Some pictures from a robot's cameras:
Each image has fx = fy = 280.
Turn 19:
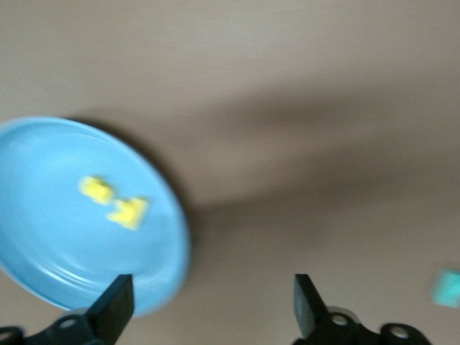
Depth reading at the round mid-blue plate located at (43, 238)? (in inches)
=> Maybe 10.5 inches.
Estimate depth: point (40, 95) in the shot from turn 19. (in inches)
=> Depth: 8.8 inches.
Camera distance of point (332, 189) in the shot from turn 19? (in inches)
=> That's 8.6 inches.
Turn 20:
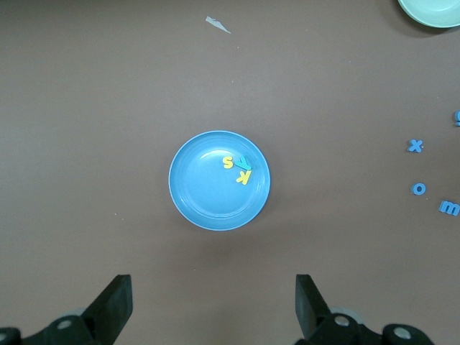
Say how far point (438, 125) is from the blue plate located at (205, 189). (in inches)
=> Roughly 19.1 inches in a straight line.
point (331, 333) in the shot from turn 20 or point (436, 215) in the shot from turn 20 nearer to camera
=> Closer: point (331, 333) in the shot from turn 20
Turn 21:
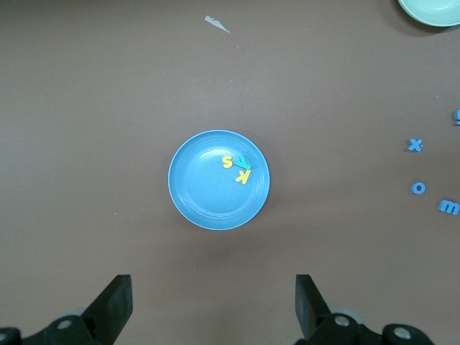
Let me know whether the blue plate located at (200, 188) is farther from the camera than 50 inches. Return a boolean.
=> false
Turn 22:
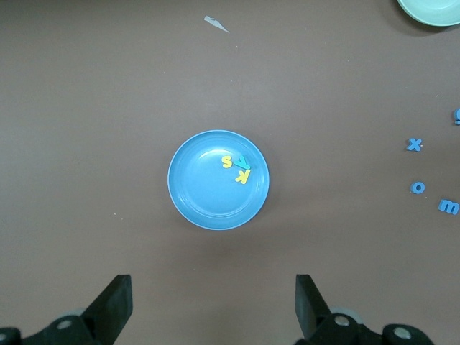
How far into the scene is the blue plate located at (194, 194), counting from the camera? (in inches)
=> Looks like 22.1 inches.
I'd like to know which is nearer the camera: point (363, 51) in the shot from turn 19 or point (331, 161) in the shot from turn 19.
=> The closer one is point (363, 51) in the shot from turn 19.
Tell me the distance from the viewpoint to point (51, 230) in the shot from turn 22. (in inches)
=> That's 22.8 inches.
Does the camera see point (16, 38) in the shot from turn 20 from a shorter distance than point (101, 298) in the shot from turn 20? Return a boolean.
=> false
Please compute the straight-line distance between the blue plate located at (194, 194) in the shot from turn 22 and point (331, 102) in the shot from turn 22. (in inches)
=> 12.9 inches
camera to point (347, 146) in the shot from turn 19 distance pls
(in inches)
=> That's 8.1 inches.
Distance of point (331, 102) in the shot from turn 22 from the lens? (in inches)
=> Looks like 21.7 inches.
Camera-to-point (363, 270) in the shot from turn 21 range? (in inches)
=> It's about 23.1 inches away.
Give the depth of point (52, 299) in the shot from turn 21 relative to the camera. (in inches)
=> Looks like 23.4 inches.
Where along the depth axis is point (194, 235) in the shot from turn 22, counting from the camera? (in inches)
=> 22.8 inches, roughly.
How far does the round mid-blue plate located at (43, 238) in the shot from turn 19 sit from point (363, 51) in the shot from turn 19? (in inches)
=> Best guess: 12.4 inches.
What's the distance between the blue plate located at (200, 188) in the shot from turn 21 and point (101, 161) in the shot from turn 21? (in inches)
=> Around 8.2 inches, point to point.
